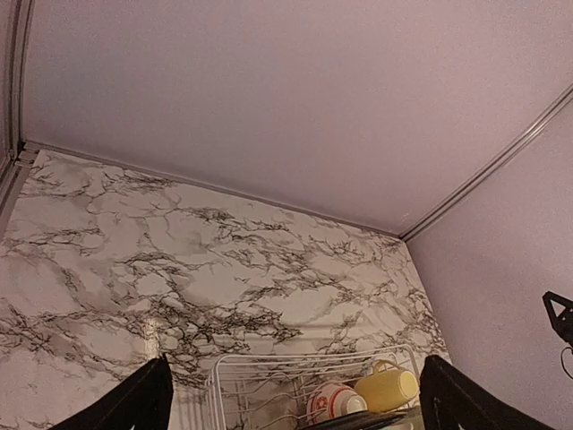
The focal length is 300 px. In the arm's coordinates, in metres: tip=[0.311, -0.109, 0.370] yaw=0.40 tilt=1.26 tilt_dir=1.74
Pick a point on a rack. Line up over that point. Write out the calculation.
Rack: pixel (255, 391)
Where the gripper would land: (142, 417)
Error right in the image ≈ 0.171 m
Error up in the image ≈ 0.072 m
Image right, in the arm's axes = (cos(yaw), sin(yaw)) = (cos(0.40), sin(0.40)) = (0.921, 0.389)
Image up, in the arm's axes = (-sin(yaw), cos(yaw)) = (-0.389, 0.921)
Move = error right × image right + error up × image up = 0.171 × (0.921, 0.389) + 0.072 × (-0.389, 0.921) = (0.129, 0.133) m
Goal = tip + move = (0.311, -0.109) + (0.129, 0.133) = (0.440, 0.024) m
Length of the move = √(0.129² + 0.133²) = 0.185 m
Already lined up (within 0.02 m)? 0.185 ≥ 0.02, so no
